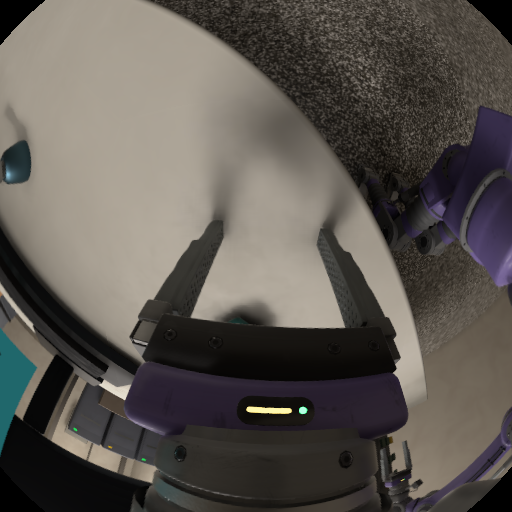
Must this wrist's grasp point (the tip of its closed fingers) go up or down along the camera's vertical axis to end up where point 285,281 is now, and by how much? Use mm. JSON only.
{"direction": "down", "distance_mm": 45}

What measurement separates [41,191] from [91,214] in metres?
0.12

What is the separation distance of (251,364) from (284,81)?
97.6cm

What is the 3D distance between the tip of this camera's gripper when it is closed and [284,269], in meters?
0.04

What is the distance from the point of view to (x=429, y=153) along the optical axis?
26.96 inches

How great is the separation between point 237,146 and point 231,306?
0.535ft

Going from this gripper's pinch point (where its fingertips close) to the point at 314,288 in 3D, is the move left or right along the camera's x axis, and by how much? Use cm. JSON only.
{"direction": "right", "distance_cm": 4.7}

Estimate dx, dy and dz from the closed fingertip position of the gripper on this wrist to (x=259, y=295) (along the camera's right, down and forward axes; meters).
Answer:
(-0.009, 0.061, 0.040)

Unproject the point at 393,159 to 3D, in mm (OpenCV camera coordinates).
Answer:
(685, -481, 749)

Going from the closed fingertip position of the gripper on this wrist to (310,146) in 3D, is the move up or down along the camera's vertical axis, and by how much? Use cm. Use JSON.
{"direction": "up", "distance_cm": 6.0}

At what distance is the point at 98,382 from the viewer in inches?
18.99

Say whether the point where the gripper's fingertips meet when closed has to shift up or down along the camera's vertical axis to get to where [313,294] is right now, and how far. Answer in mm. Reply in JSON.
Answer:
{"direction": "down", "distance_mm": 60}

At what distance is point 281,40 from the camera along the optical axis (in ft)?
1.64

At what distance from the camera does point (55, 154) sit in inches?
4.90

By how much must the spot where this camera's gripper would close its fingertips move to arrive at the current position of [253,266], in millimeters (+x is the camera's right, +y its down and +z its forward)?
(-15, 29, 20)

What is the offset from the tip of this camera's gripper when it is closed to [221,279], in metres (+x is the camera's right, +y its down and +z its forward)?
(-0.048, 0.043, 0.032)

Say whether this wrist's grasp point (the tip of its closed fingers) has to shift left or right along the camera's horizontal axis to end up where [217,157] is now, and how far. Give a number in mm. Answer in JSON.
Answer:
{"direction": "left", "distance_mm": 42}

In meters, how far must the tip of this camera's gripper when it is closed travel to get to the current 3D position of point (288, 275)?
0.05

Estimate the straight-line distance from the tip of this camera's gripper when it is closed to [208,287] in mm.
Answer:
91

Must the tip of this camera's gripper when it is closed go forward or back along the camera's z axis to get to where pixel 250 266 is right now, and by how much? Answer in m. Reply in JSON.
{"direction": "forward", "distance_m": 0.021}
